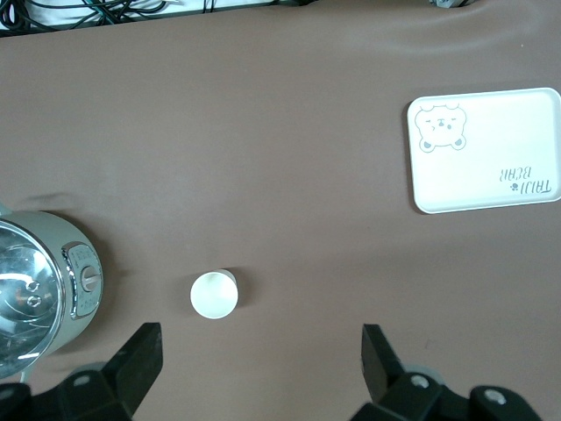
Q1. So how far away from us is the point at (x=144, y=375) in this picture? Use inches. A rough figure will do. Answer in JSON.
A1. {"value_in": 5}

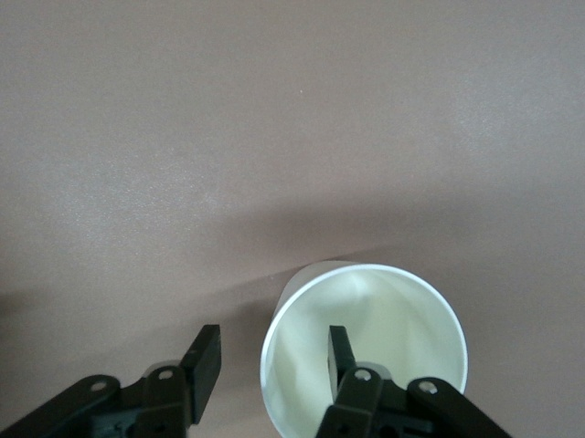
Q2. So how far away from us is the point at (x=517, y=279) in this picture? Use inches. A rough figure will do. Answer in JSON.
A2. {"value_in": 9}

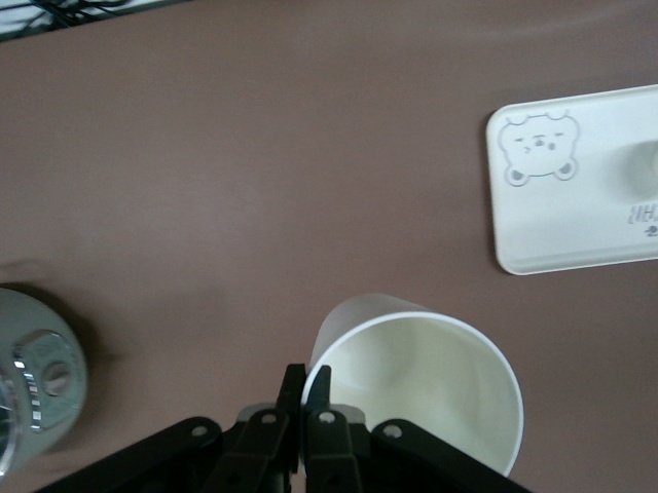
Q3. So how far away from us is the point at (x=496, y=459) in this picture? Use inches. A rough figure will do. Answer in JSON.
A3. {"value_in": 6}

